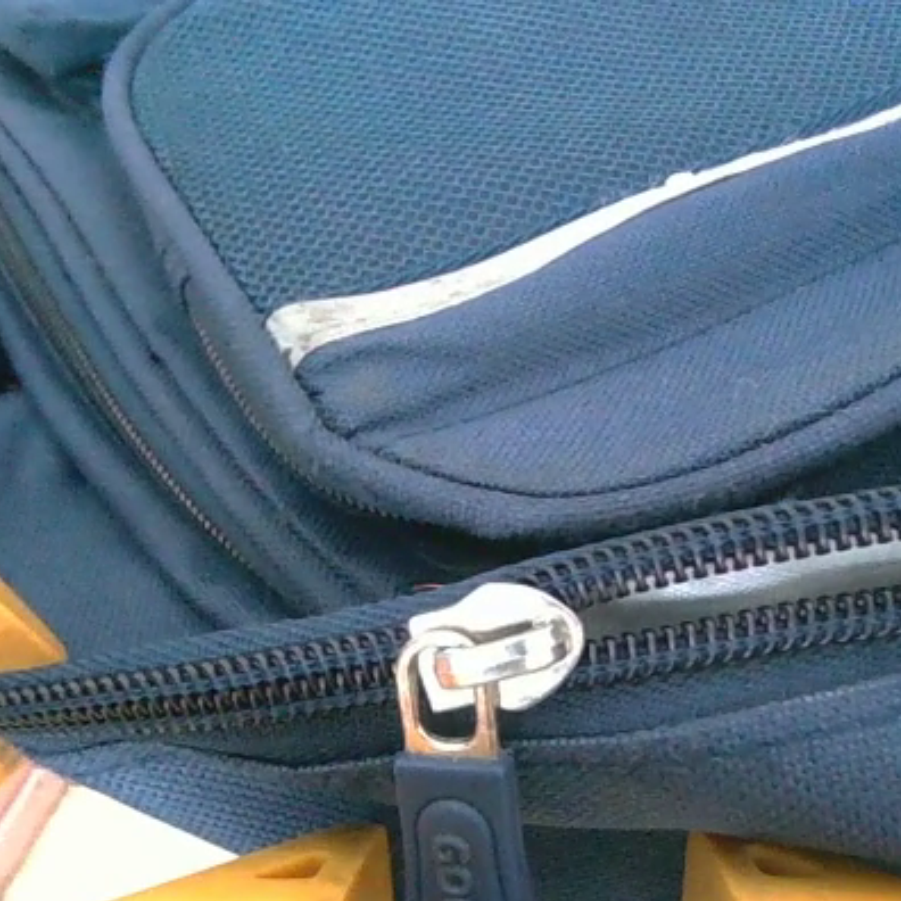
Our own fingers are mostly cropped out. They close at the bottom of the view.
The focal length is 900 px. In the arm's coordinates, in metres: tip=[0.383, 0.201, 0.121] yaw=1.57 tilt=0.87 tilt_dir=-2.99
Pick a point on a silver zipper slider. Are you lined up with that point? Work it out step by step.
Silver zipper slider: at (499, 649)
Spot straight below the gripper: (542, 863)
Error right in the image ≈ 0.001 m
Error up in the image ≈ 0.016 m
Image right, in the arm's axes = (cos(yaw), sin(yaw)) = (cos(1.57), sin(1.57)) = (0.001, 1.000)
Image up, in the arm's axes = (-sin(yaw), cos(yaw)) = (-1.000, 0.001)
Move = error right · image right + error up · image up = 0.001 · (0.001, 1.000) + 0.016 · (-1.000, 0.001) = (-0.016, 0.001) m
Goal = tip + move = (0.383, 0.201) + (-0.016, 0.001) = (0.367, 0.202) m
Distance to move = √((-0.016)² + 0.001²) = 0.016 m
Lined up (within 0.02 m)? 0.016 < 0.02, so yes
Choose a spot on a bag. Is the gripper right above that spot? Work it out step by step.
Bag: at (740, 581)
Spot straight below the gripper: (542, 863)
Error right in the image ≈ 0.021 m
Error up in the image ≈ 0.022 m
Image right, in the arm's axes = (cos(yaw), sin(yaw)) = (cos(1.57), sin(1.57)) = (0.001, 1.000)
Image up, in the arm's axes = (-sin(yaw), cos(yaw)) = (-1.000, 0.001)
Move = error right · image right + error up · image up = 0.021 · (0.001, 1.000) + 0.022 · (-1.000, 0.001) = (-0.022, 0.021) m
Goal = tip + move = (0.383, 0.201) + (-0.022, 0.021) = (0.361, 0.222) m
Distance to move = √((-0.022)² + 0.021²) = 0.030 m
Lined up (within 0.02 m)? 0.030 ≥ 0.02, so no
